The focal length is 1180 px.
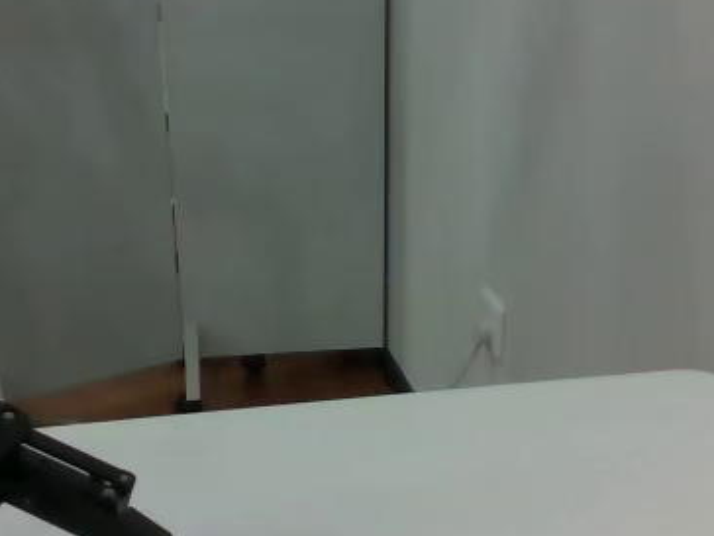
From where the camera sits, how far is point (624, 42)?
90.1 cm

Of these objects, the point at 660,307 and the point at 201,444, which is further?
the point at 660,307

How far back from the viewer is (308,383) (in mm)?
1982

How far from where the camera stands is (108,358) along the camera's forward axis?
1963mm

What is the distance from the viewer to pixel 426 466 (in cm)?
61.4

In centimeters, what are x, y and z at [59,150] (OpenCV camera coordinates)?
(-45.3, -18.0, 179.3)

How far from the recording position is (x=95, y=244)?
1.868m

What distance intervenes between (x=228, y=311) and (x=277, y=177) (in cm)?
24.9

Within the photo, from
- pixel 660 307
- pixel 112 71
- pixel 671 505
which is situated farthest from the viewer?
pixel 112 71

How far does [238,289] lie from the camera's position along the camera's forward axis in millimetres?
1920

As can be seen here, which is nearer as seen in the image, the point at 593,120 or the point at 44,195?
the point at 593,120

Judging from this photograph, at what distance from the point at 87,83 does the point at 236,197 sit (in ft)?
0.935

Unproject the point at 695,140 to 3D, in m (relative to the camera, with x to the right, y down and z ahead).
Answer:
(0.222, -0.084, 0.800)

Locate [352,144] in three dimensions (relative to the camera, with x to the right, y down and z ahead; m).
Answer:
(-0.007, -0.189, 1.814)

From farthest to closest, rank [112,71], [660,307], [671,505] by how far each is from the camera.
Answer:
[112,71]
[660,307]
[671,505]

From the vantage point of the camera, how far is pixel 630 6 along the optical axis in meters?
0.886

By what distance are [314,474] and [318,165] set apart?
125.4cm

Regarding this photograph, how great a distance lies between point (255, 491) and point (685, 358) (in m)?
0.383

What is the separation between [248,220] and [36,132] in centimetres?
35.1

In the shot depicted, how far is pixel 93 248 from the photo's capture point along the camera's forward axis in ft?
6.138

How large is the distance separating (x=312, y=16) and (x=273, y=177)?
26.2 centimetres

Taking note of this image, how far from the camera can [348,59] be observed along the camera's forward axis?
1.747 metres

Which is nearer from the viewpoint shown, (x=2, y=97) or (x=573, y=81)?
(x=573, y=81)
